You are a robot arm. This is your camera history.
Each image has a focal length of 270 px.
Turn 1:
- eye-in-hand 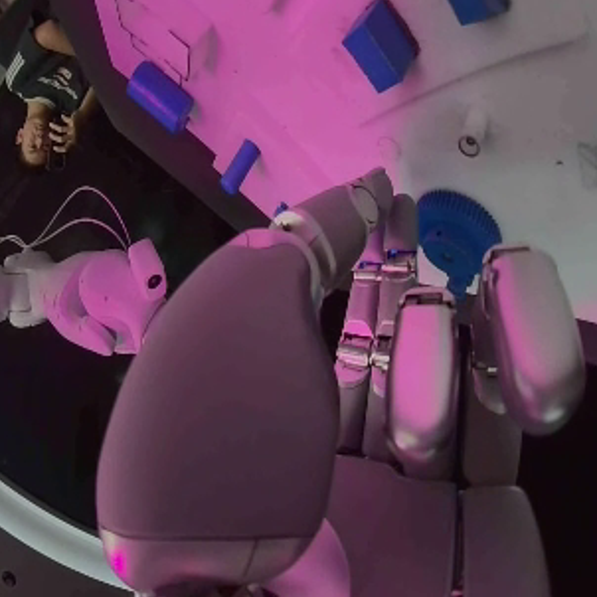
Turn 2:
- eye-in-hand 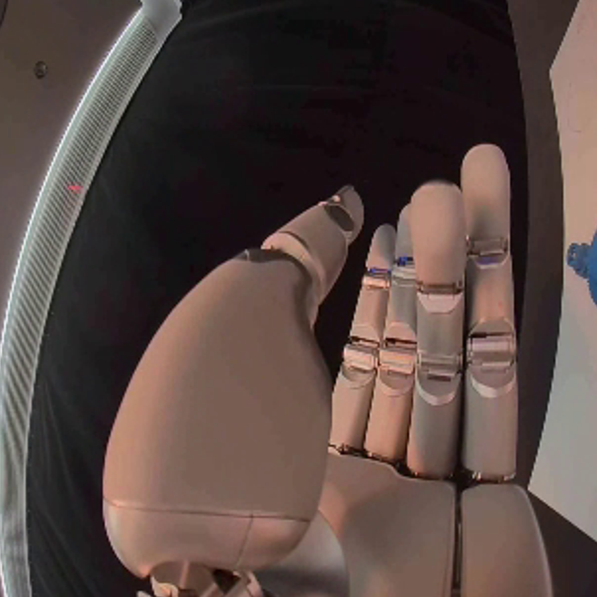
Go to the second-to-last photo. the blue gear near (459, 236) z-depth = 5.3 inches
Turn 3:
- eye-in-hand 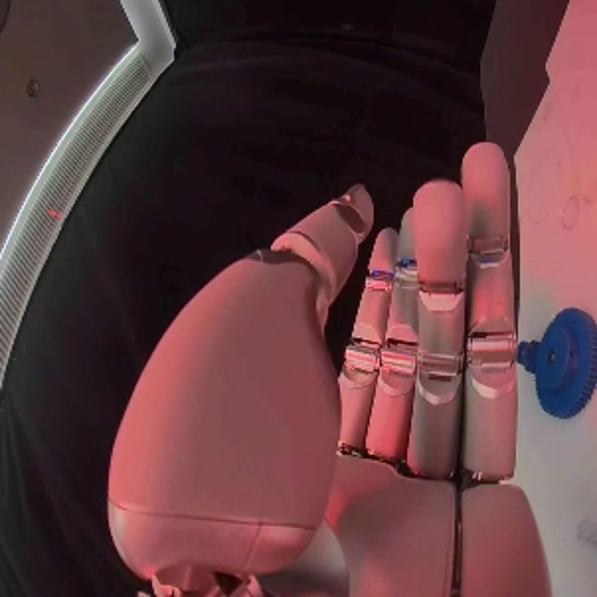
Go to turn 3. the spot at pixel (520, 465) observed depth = 5.9 inches
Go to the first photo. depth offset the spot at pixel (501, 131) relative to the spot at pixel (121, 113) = -13.6 inches
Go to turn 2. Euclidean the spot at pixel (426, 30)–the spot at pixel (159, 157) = 41.8 inches
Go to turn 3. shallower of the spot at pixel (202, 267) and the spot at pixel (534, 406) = the spot at pixel (534, 406)
